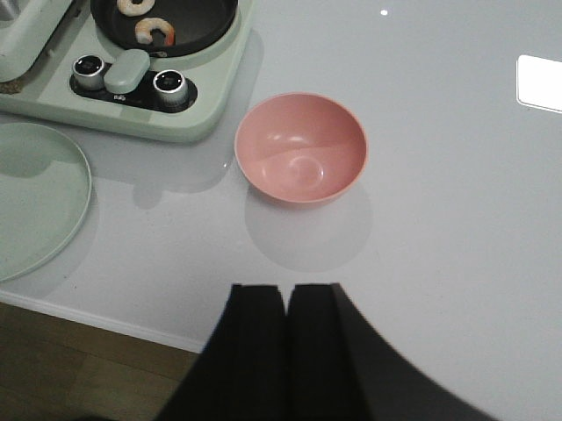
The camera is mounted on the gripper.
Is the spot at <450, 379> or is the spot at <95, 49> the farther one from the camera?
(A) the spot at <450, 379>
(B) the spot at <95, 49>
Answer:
B
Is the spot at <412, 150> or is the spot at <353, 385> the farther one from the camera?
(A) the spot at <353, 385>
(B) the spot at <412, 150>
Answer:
B
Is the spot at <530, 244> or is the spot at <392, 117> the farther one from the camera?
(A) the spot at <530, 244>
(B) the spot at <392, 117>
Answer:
B
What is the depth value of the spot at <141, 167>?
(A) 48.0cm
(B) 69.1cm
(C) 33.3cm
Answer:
A
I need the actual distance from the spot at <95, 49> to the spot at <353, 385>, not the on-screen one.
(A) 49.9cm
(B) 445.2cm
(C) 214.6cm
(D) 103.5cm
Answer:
A
